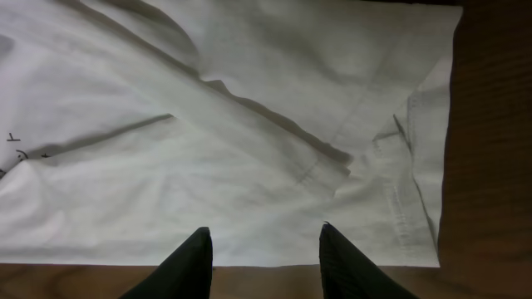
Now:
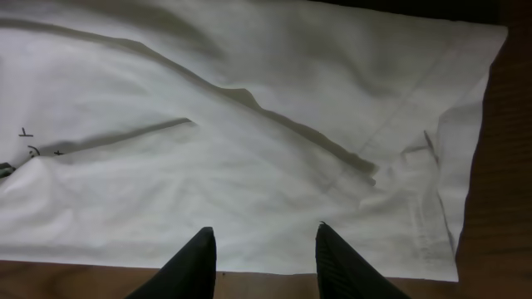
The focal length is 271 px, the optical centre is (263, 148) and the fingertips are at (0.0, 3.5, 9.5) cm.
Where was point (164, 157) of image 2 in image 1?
[145, 155]
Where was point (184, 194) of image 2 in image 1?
[169, 191]
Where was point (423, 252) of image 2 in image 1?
[403, 239]
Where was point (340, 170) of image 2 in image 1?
[315, 160]
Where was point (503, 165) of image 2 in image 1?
[476, 148]
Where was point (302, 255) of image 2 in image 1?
[286, 247]
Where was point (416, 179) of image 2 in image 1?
[390, 166]
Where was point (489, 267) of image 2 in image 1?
[470, 252]
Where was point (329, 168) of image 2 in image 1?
[304, 157]
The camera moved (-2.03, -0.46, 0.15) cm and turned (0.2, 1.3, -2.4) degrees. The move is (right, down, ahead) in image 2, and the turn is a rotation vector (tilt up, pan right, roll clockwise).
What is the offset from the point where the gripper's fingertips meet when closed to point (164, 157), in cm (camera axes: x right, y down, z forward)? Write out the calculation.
Match in image 1: (145, 155)
Lens distortion: small
Without the rotation = (145, 155) rotated by (-0.2, -1.3, 2.4) degrees = (137, 151)
Shift in x = 137 − 164 = -27 px
Pixels from centre = 137 − 263 = -126 px
Depth = (focal length × move right − pixels from centre × move ahead) ÷ shift = (271 × (-2.03) − (-126) × 0.15) ÷ (-27) = (-550.13 − (-18.9)) ÷ (-27) = -531.23 ÷ (-27) = 19.7 cm
Right of the camera = (x − centre x) × depth ÷ focal length = (164 − 263) × 19.7 ÷ 271 = -7.2 cm
Down from the camera = (y − centre y) × depth ÷ focal length = (157 − 148) × 19.7 ÷ 271 = 0.7 cm
Offset = (right, down, depth) − fingertips = (-7.2, 0.7, 19.7) − (0.0, 3.5, 9.5) = (-7.2, -2.8, 10.2) cm
Between the fingers? no
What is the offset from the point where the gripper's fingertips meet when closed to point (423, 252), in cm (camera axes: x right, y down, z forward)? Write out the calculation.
Match in image 1: (403, 239)
Lens distortion: small
Without the rotation = (403, 239) rotated by (-0.2, -1.3, 2.4) degrees = (392, 245)
Shift in x = 392 − 423 = -31 px
Pixels from centre = 392 − 263 = 129 px
Depth = (focal length × move right − pixels from centre × move ahead) ÷ shift = (271 × (-2.03) − 129 × 0.15) ÷ (-31) = (-550.13 − 19.35) ÷ (-31) = -569.48 ÷ (-31) = 18.4 cm
Right of the camera ≈ 11.0 cm
Down from the camera ≈ 7.2 cm
Offset = (right, down, depth) − fingertips = (11.0, 7.2, 18.4) − (0.0, 3.5, 9.5) = (11.0, 3.7, 8.9) cm
Between the fingers? no
